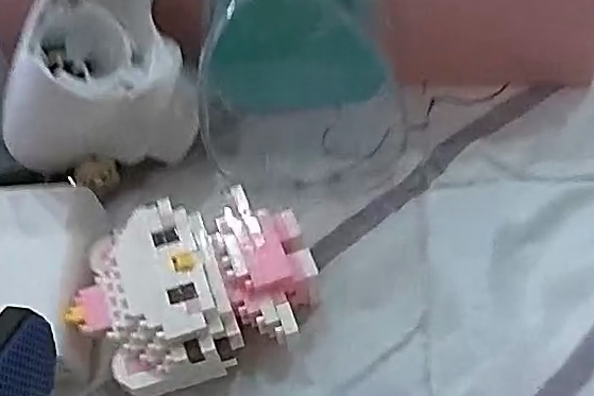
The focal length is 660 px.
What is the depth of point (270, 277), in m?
0.14
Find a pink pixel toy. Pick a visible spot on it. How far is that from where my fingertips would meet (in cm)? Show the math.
Where the fingertips would meet: at (329, 312), depth ≈ 12.9 cm
Pink pixel toy: at (179, 292), depth ≈ 13.9 cm
Ahead = object depth − fingertip depth = 13.9 − 12.9 = 1.0 cm
Right of the fingertips ≈ -3.3 cm
Down from the fingertips ≈ -0.1 cm
Straight-line distance = √(ahead² + right² + down²) = √(1.0² + (-3.3)² + (-0.1)²) = 3.4 cm
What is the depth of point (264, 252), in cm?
14.9
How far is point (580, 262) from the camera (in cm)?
15.3
